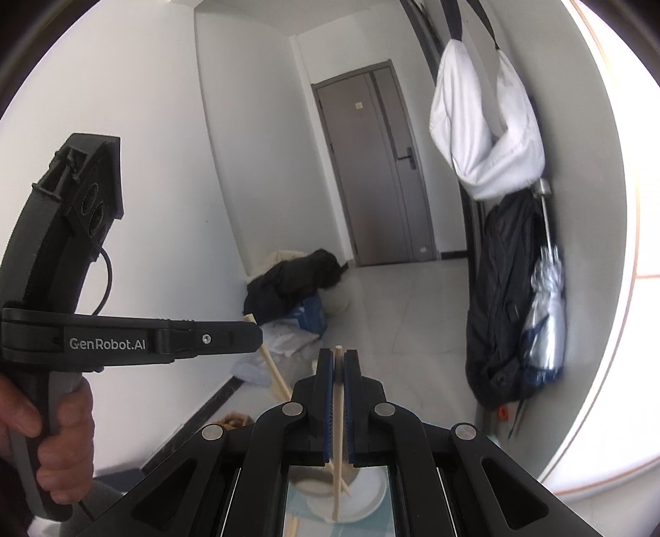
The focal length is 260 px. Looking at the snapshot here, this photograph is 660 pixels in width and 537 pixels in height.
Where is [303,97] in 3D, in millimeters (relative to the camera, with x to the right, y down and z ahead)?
(-273, -1702, 2189)

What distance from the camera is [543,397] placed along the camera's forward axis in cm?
34.7

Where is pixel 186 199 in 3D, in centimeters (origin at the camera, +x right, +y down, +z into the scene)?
(-68.1, -33.9, 108.0)

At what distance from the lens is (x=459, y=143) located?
0.35 metres

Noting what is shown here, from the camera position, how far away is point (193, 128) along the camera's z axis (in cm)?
109.8

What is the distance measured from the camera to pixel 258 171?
1.59 meters

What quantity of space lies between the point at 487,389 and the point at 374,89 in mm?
2501

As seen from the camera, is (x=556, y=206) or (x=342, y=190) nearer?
(x=556, y=206)

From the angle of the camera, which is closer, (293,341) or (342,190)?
(293,341)

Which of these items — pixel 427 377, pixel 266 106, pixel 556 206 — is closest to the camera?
pixel 556 206

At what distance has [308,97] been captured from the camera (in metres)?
2.23

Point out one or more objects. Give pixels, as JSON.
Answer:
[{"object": "holder", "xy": [344, 495]}]

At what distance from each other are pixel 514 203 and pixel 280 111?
2.02 meters

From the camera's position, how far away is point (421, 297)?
1.73m

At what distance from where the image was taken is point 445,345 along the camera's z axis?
1.16 meters

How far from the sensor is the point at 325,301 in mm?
1727

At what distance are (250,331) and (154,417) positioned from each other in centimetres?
108.7

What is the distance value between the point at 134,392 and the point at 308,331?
3.173 feet
